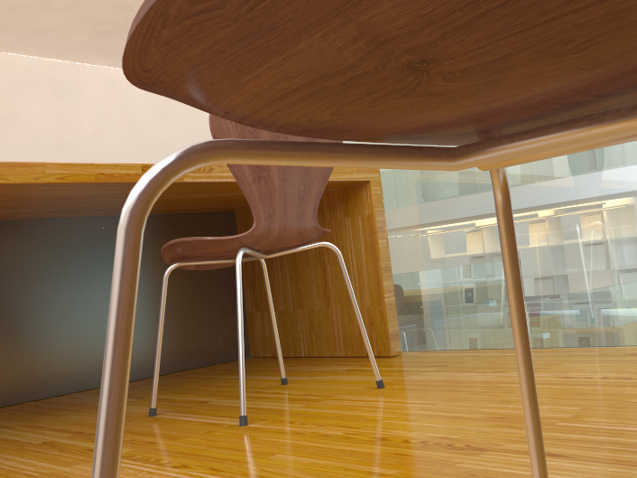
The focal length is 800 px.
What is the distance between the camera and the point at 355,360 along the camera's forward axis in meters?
2.55

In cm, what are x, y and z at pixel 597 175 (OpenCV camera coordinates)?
(76, -17, 214)

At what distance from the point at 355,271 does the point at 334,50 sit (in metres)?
2.34

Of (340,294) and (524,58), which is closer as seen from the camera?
(524,58)

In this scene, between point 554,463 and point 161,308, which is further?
point 161,308

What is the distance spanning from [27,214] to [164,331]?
65cm

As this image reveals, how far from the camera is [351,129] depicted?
356mm

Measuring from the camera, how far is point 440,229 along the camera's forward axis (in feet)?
8.19

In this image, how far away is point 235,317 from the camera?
301 centimetres

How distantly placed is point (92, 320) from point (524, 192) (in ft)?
4.69

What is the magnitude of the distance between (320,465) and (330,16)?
1.05m

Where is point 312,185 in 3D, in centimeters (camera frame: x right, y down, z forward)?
(-1, -12, 186)

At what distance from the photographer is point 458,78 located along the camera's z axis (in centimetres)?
28

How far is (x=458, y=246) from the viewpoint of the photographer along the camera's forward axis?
2.45m

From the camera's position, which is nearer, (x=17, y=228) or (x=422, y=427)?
(x=422, y=427)

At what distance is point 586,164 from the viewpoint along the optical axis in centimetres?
216

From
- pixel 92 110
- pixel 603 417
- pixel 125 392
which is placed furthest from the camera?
pixel 92 110

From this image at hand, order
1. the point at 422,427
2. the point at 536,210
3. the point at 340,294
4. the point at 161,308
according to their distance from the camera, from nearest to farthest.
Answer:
the point at 422,427 < the point at 161,308 < the point at 536,210 < the point at 340,294

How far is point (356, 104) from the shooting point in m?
0.31

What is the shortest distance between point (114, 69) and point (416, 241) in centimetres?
727

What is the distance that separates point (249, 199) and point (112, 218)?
43.9 inches

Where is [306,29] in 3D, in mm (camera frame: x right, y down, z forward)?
(-4, -67, 256)

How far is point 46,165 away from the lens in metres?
1.82
